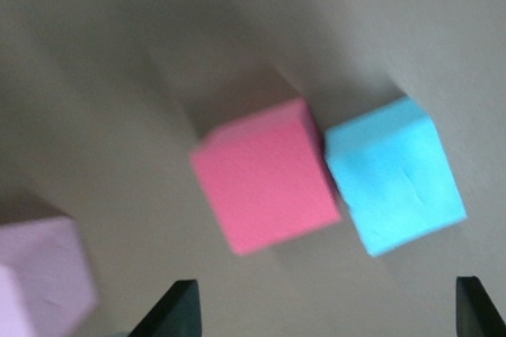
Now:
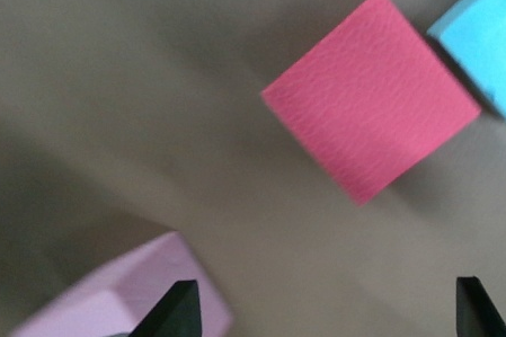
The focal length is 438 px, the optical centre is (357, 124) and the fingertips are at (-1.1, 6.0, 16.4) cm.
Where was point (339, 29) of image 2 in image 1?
[261, 133]
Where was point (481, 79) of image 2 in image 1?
[347, 198]
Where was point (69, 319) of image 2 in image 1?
out of view
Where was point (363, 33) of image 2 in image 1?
[277, 141]
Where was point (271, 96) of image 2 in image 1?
[197, 160]
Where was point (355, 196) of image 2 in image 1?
[241, 248]
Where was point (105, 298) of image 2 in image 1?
[2, 273]
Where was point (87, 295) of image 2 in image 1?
out of view
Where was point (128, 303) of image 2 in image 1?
[22, 281]
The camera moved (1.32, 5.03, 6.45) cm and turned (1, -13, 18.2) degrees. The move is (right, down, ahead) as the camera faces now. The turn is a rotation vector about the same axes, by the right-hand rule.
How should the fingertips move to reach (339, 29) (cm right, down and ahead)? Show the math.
Match in image 1: (261, 133)
Lens distortion: small
Without the rotation = (261, 133) rotated by (-1, 13, -18.2) degrees = (369, 154)
Disparity in y = 154 - 29 = 125 px
Pixels from centre = 154 - 124 = 30 px
Depth = (focal length * move down - pixels from centre * move ahead) / disparity = (438 * 5.03 - 30 * 6.45) / 125 = (2203.14 - 193.5) / 125 = 2009.64 / 125 = 16.1 cm
Right of the camera = (x - centre x) * depth / focal length = (339 - 357) * 16.1 / 438 = -0.7 cm
Down from the camera = (y - centre y) * depth / focal length = (29 - 124) * 16.1 / 438 = -3.5 cm
Offset = (right, down, depth) - fingertips = (-0.7, -3.5, 16.1) - (-1.1, 6.0, 16.4) = (0.4, -9.5, -0.3) cm
Between the fingers? no
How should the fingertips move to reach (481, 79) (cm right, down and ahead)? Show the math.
Match in image 1: (347, 198)
Lens distortion: small
Without the rotation = (347, 198) rotated by (-1, 13, -18.2) degrees = (472, 191)
Disparity in y = 191 - 79 = 112 px
Pixels from centre = 191 - 124 = 67 px
Depth = (focal length * move down - pixels from centre * move ahead) / disparity = (438 * 5.03 - 67 * 6.45) / 112 = (2203.14 - 432.15) / 112 = 1770.99 / 112 = 15.8 cm
Right of the camera = (x - centre x) * depth / focal length = (481 - 357) * 15.8 / 438 = 4.5 cm
Down from the camera = (y - centre y) * depth / focal length = (79 - 124) * 15.8 / 438 = -1.6 cm
Offset = (right, down, depth) - fingertips = (4.5, -1.6, 15.8) - (-1.1, 6.0, 16.4) = (5.6, -7.6, -0.6) cm
Between the fingers? no
